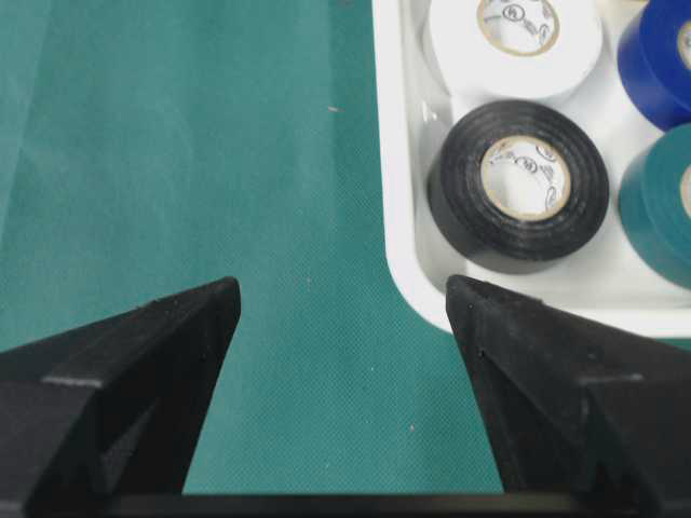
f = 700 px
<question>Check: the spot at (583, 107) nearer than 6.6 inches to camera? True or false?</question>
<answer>False</answer>
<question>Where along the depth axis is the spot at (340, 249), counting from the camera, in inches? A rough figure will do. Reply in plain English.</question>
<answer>Seen from the camera, the spot at (340, 249) lies at a depth of 11 inches.</answer>
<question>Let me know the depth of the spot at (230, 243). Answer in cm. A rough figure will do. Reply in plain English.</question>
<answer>Measured from the camera, the spot at (230, 243) is 28 centimetres away.</answer>
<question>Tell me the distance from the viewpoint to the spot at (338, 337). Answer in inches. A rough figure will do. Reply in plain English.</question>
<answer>The distance between the lens and the spot at (338, 337) is 11 inches.</answer>
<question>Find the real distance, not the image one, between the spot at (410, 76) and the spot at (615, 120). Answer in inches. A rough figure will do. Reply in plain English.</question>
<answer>In the real scene, the spot at (410, 76) and the spot at (615, 120) are separated by 4 inches, point to point.</answer>
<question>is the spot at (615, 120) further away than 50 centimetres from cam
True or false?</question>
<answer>False</answer>
